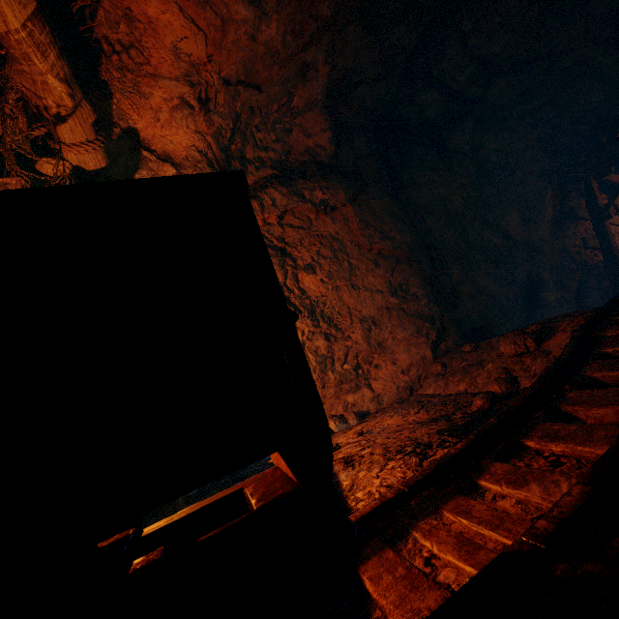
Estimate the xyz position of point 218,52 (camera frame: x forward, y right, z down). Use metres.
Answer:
(3.37, -0.99, -2.80)

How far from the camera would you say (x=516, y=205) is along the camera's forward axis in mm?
6551

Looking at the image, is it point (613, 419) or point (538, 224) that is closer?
point (613, 419)

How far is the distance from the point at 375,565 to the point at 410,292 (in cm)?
390

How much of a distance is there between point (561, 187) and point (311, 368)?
7.02m

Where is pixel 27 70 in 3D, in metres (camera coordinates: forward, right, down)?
(2.34, -2.14, -1.81)

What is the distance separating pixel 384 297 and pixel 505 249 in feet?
11.0

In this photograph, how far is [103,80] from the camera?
10.5ft

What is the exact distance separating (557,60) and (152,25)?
5964mm

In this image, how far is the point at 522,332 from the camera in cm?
296

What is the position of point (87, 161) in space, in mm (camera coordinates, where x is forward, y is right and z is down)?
(3197, -2293, -1534)

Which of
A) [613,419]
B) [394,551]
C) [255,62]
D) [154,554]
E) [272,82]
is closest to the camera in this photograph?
[154,554]

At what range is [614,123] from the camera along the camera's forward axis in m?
6.23

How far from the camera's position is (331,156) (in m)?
4.93

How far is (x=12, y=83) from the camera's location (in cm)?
281

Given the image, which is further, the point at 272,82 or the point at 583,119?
the point at 583,119

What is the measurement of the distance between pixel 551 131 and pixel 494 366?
624cm

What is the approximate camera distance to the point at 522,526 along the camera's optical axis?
1.19 meters

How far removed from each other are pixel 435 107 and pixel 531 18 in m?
1.61

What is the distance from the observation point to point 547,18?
14.4 ft

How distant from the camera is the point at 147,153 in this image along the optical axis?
12.4ft

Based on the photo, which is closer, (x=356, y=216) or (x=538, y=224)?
(x=356, y=216)

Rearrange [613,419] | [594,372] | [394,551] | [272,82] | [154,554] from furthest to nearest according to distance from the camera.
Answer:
1. [272,82]
2. [594,372]
3. [613,419]
4. [394,551]
5. [154,554]
